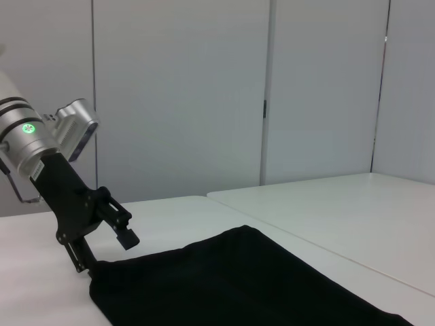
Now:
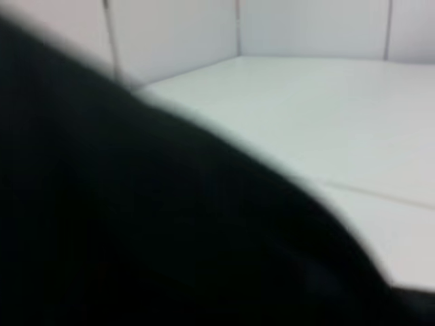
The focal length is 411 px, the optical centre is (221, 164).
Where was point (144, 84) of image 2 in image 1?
[281, 181]
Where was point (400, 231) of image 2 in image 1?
out of view
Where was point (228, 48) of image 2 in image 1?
[362, 162]
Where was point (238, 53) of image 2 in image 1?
[371, 170]
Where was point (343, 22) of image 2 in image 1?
out of view
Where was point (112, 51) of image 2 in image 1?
[262, 150]
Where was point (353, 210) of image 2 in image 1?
out of view
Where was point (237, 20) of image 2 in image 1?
[376, 139]
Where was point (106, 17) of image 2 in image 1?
[264, 124]
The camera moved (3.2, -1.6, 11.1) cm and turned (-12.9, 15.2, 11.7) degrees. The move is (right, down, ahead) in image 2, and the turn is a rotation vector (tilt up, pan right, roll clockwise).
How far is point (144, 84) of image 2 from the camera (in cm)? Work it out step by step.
Same point in image 1: (281, 181)
Lens distortion: small
Without the rotation = (281, 181) rotated by (12.9, -15.2, -11.7) degrees = (164, 86)
Parallax in x = 164 - 144 = 20 px
Pixels from centre = 164 - 221 = -57 px
Depth = (focal length · move right - pixels from centre · move ahead) / parallax = (411 · 3.2 - (-57) · 11.1) / 20 = (1315.2 - (-632.7)) / 20 = 1947.9 / 20 = 97.4 cm
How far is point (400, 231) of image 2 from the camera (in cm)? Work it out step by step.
Same point in image 1: out of view, so can't triangulate
Estimated depth ≈ 32.7 cm
